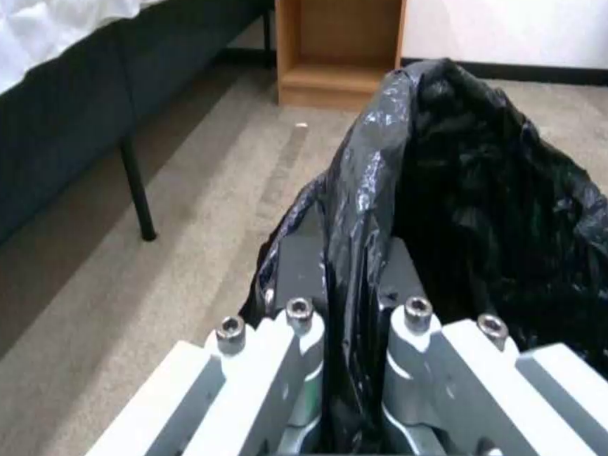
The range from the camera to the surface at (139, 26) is 590 millimetres.
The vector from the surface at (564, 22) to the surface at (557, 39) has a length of 46 millimetres.
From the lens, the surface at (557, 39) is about 1266 millimetres away.
